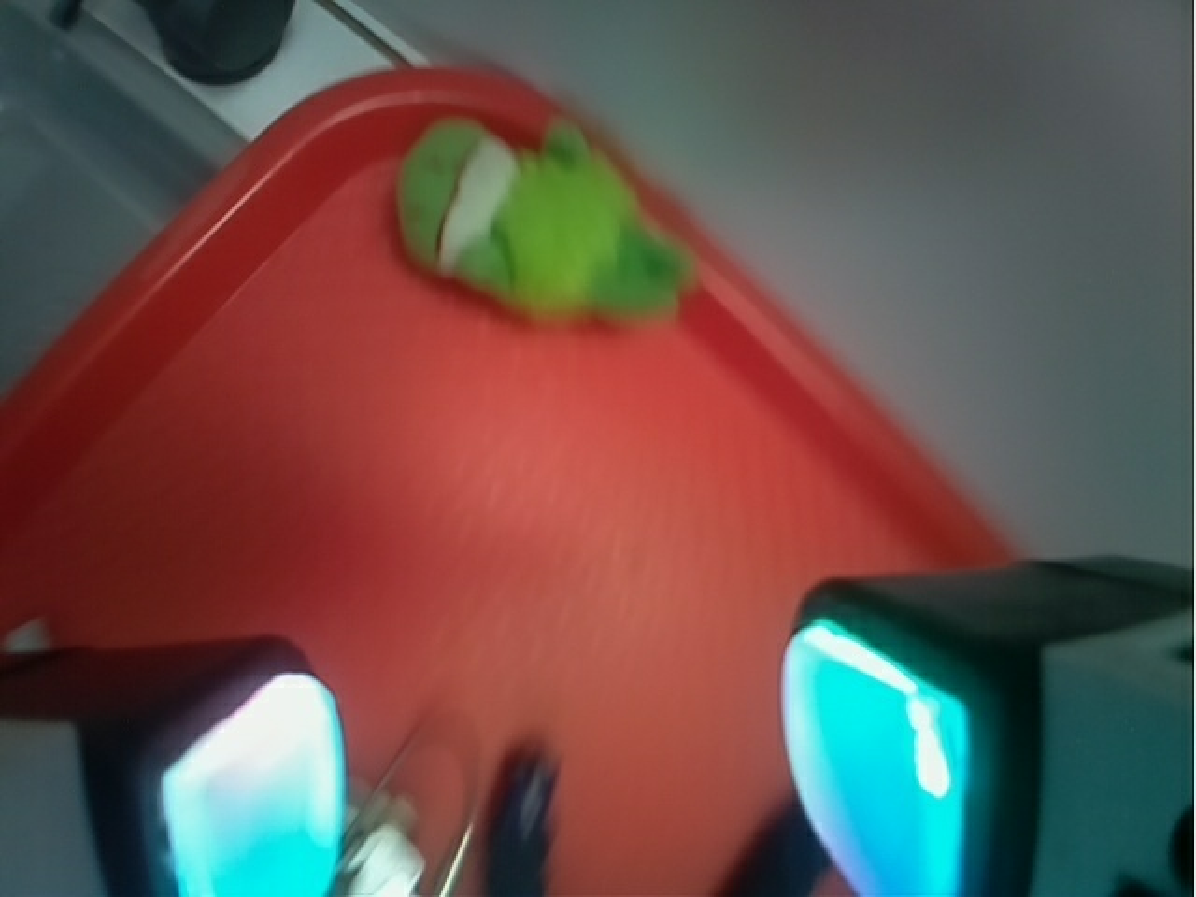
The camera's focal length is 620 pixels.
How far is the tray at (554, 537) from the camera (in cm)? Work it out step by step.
Real size ≈ 22.2 cm
Edges: (149, 247), (780, 803)
Size in the image = √((780 - 149)² + (803 - 247)²) = 841 px
Distance = focal length × real size / size in the image = 620 × 22.2 / 841 = 16.4 cm
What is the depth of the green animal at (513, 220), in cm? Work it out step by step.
Real size ≈ 5.8 cm
Edges: (400, 218), (642, 223)
Size in the image = √((642 - 400)² + (223 - 218)²) = 242 px
Distance = focal length × real size / size in the image = 620 × 5.8 / 242 = 14.9 cm
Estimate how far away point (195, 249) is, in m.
0.142
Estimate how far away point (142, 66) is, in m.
0.160
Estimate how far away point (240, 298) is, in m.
0.155
